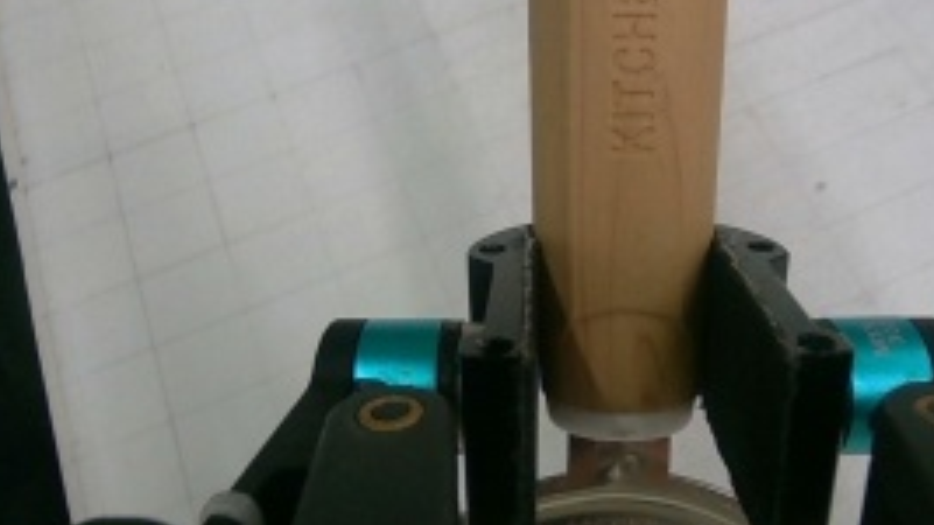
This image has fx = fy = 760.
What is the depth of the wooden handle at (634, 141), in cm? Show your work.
True span ≈ 2.2 cm
Opposite edges: (536, 141), (715, 141)
Span in the image = 715 - 536 = 179 px
Depth = focal length · true span / span in the image = 760 · 2.2 / 179 = 9.3 cm
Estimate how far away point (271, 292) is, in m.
0.192
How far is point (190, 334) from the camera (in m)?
0.189
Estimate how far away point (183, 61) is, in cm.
21.9
